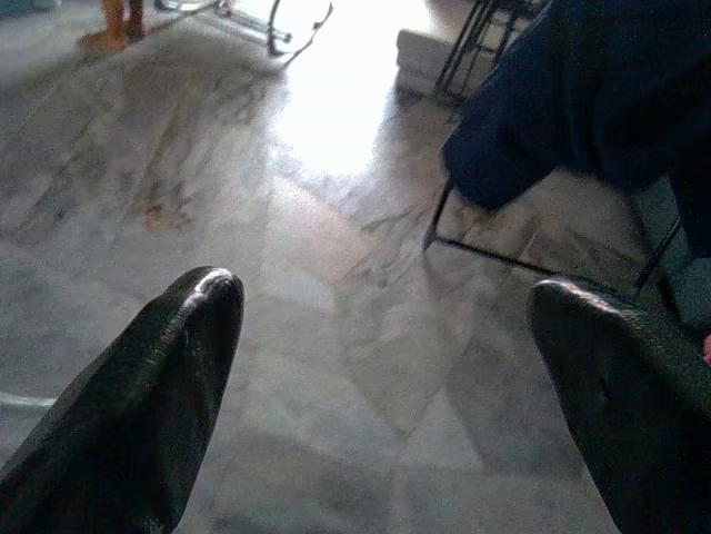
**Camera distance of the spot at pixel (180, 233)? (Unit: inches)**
Estimated at 38.0 in.

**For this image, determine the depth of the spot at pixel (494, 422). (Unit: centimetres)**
Around 86.3 cm.

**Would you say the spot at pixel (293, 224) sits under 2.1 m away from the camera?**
Yes

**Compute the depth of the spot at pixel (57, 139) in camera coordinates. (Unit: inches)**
Its depth is about 41.7 in.

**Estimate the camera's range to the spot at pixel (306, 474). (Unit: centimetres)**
Roughly 72.2 cm from the viewpoint.

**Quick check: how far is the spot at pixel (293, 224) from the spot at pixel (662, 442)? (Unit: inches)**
Around 40.5 in, point to point.

